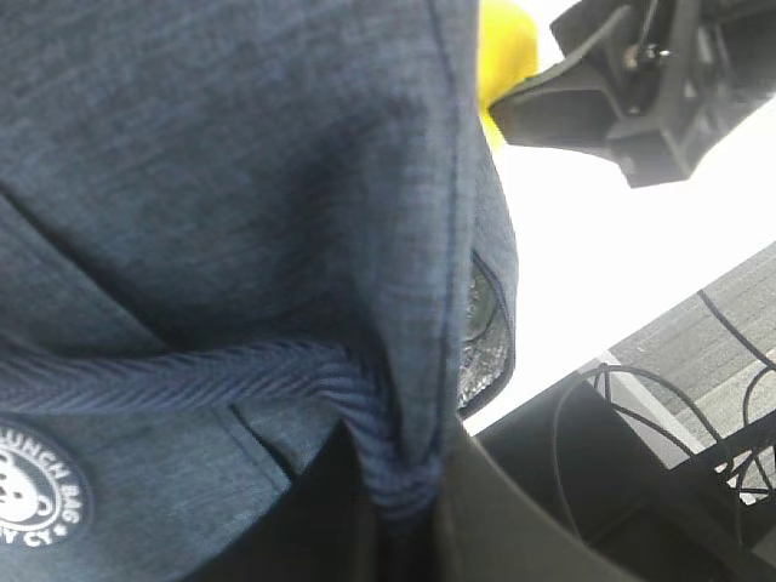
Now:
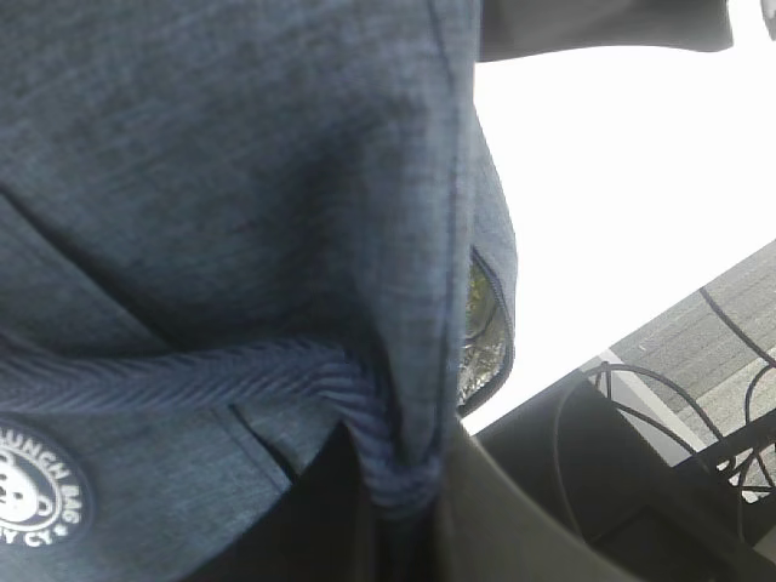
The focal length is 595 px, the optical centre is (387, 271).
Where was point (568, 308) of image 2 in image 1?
[568, 310]
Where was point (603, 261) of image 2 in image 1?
[603, 263]
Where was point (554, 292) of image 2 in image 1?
[554, 295]
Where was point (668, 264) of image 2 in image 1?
[668, 267]
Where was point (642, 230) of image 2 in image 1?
[642, 233]
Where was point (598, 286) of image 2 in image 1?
[598, 289]
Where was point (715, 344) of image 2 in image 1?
[714, 346]
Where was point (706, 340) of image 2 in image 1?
[704, 342]
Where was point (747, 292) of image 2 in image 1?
[745, 294]
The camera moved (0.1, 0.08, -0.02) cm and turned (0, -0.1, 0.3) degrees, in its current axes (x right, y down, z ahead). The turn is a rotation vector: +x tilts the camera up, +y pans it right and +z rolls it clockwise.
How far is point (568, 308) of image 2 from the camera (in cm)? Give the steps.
Same point in image 1: (568, 310)
Lens distortion: small
With the camera's turn undone = (568, 310) rotated by (0, 0.1, -0.3) degrees = (569, 309)
Parallax in x = 569 − 568 = 1 px, too small to triangulate
Depth ≈ 35.2 cm
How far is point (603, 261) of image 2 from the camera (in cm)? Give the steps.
Same point in image 1: (603, 263)
Lens distortion: small
With the camera's turn undone = (603, 263) rotated by (0, 0.1, -0.3) degrees = (604, 262)
Parallax in x = 604 − 603 = 1 px, too small to triangulate
Depth ≈ 35.2 cm
